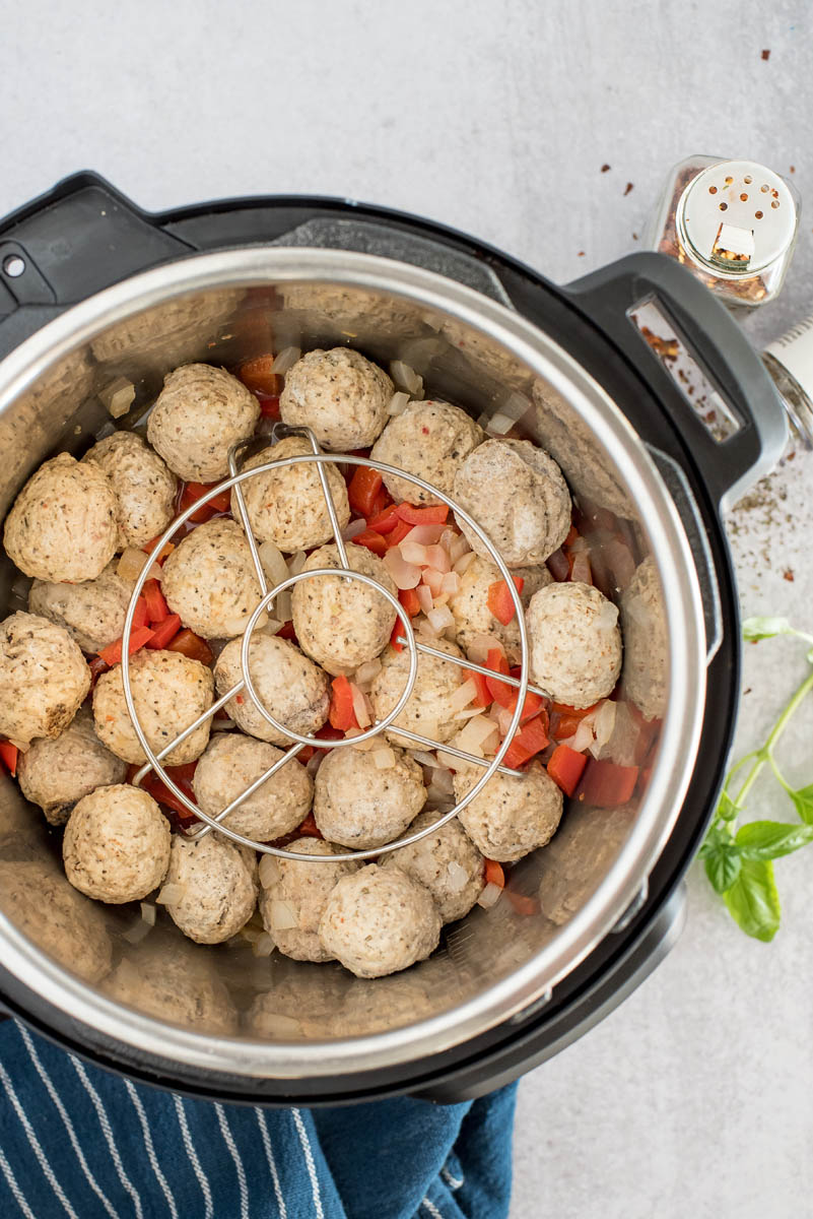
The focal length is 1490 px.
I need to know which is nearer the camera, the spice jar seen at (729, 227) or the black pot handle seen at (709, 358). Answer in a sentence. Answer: The black pot handle is closest.
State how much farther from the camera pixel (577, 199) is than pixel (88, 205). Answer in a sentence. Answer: Pixel (577, 199) is farther by 0.145 m.
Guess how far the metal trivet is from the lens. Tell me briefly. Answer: 0.522 m or so.
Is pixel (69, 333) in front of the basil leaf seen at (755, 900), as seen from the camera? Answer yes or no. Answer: Yes.
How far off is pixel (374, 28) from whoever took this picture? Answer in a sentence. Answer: The depth is 0.591 m.
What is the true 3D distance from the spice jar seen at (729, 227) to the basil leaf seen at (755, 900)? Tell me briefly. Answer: roughly 0.257 m
